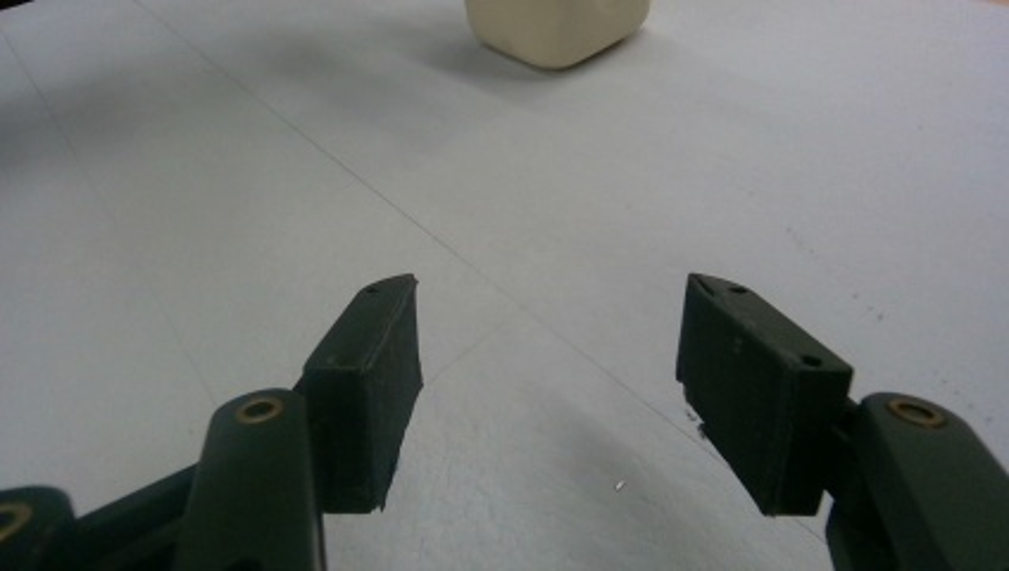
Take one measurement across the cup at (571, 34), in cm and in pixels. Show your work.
Physical size: about 8.5 cm
Endpoints: (474, 34), (634, 34)
Apparent size = 634 - 474 = 160 px
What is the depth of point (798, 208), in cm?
18.6
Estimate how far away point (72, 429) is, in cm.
16.0
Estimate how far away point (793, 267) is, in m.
0.17
